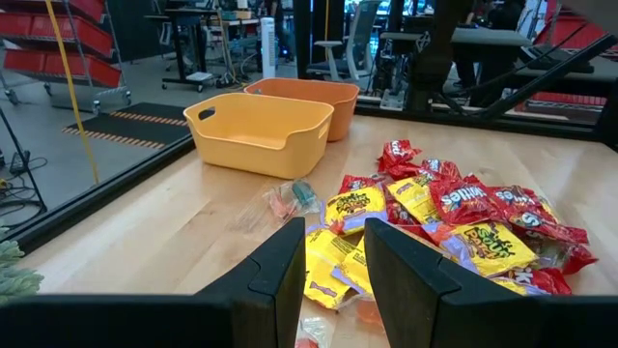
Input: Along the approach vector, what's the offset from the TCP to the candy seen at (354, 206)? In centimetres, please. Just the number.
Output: 21.9
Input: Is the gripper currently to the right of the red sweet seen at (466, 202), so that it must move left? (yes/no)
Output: No
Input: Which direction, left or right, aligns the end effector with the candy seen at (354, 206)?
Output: right
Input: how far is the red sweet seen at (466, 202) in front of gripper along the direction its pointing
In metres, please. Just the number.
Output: 0.191
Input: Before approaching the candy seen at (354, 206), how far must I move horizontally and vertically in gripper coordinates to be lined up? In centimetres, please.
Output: 3.7 to the right and 9.3 down
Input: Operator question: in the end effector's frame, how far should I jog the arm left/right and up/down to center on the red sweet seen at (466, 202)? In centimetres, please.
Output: 14.6 to the right and 7.6 down
